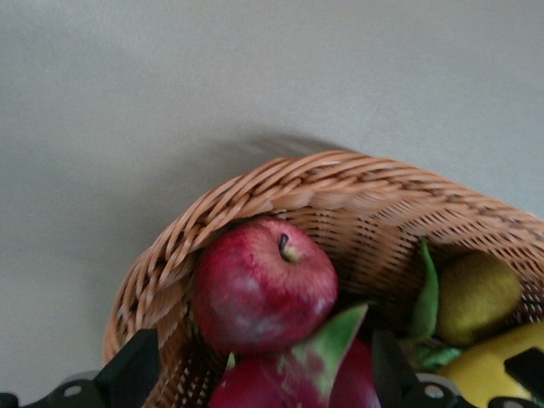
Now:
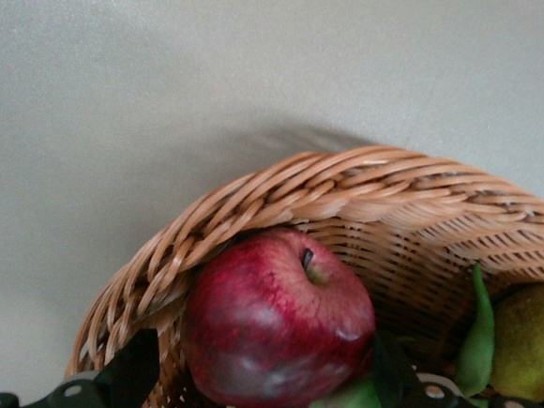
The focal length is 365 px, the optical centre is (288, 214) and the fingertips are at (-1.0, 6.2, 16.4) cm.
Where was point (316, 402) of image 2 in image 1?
[296, 347]
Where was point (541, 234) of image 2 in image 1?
[462, 212]
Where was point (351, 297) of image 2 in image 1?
[316, 271]
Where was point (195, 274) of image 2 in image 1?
[198, 255]
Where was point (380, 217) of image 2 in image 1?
[342, 204]
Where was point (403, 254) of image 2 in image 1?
[365, 234]
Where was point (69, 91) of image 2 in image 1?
[89, 115]
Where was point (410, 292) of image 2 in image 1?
[373, 265]
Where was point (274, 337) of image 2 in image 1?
[253, 300]
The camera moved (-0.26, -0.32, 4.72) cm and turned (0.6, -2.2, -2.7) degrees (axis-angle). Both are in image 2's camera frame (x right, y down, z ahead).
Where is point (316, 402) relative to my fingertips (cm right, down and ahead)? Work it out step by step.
In image 1: (296, 347)
Lens distortion: small
With the camera's turn undone = (296, 347) rotated by (-0.6, 2.2, 2.7) degrees = (304, 352)
Parallax in y = 352 - 402 = -50 px
Pixels from centre = 352 - 214 = 138 px
Depth = (focal length * move down - pixels from centre * move ahead) / parallax = (365 * (-0.32) - 138 * 4.72) / (-50) = (-116.8 - 651.36) / (-50) = -768.16 / (-50) = 15.4 cm
Right of the camera = (x - centre x) * depth / focal length = (316 - 288) * 15.4 / 365 = 1.2 cm
Down from the camera = (y - centre y) * depth / focal length = (402 - 214) * 15.4 / 365 = 7.9 cm
From the fingertips = (right, down, depth) - fingertips = (1.2, 7.9, 15.4) - (-1.0, 6.2, 16.4) = (2.2, 1.7, -1.0) cm
Would closing now pinch that exact spot? maybe
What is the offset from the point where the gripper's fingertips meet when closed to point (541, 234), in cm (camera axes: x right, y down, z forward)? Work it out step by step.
In image 1: (462, 212)
Lens distortion: small
With the camera's turn undone = (462, 212) rotated by (-0.6, 2.2, 2.7) degrees = (479, 225)
Parallax in x = 479 - 541 = -62 px
Pixels from centre = 479 - 288 = 191 px
Depth = (focal length * move right - pixels from centre * move ahead) / parallax = (365 * (-0.26) - 191 * 4.72) / (-62) = (-94.9 - 901.52) / (-62) = -996.42 / (-62) = 16.1 cm
Right of the camera = (x - centre x) * depth / focal length = (541 - 288) * 16.1 / 365 = 11.2 cm
Down from the camera = (y - centre y) * depth / focal length = (234 - 214) * 16.1 / 365 = 0.9 cm
From the fingertips = (right, down, depth) - fingertips = (11.2, 0.9, 16.1) - (-1.0, 6.2, 16.4) = (12.2, -5.3, -0.3) cm
Would closing now pinch that exact spot? no
